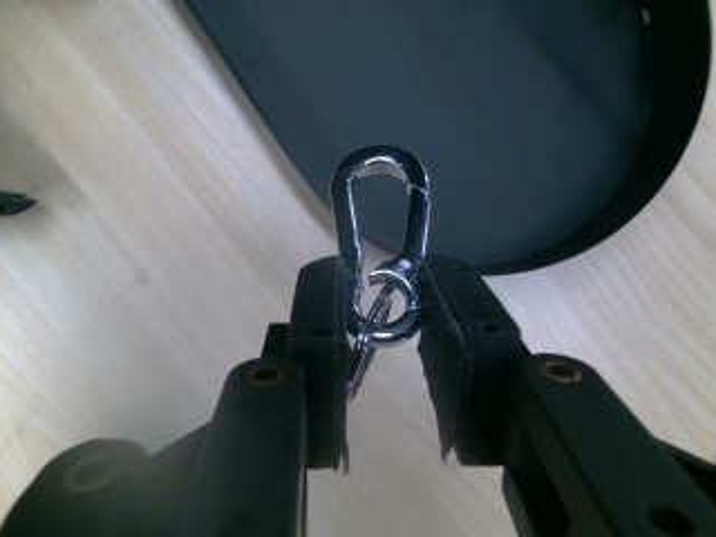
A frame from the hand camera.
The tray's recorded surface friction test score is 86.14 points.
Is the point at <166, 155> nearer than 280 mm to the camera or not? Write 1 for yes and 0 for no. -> 1
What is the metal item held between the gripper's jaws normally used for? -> Clipping keys or gear together
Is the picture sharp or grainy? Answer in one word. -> Grainy
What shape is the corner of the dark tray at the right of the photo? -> It is broad and rounded.
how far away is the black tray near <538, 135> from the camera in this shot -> I'd say 200 mm.
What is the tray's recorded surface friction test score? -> 86.14 points
